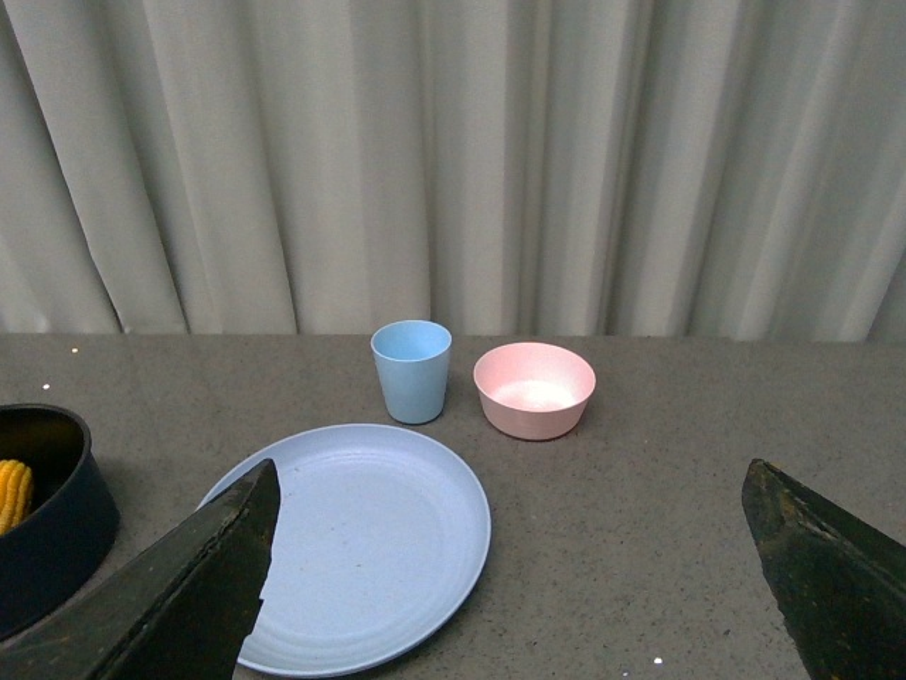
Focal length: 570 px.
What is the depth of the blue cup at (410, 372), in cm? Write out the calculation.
True size: about 6.7 cm
Edges: (377, 372), (448, 372)
Size in pixels = 448 - 377 = 71 px
Distance from the camera = focal length * true size / size in pixels = 570 * 6.7 / 71 = 53.8 cm
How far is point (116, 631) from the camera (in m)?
0.062
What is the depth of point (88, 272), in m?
0.684
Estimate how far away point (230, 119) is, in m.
0.574
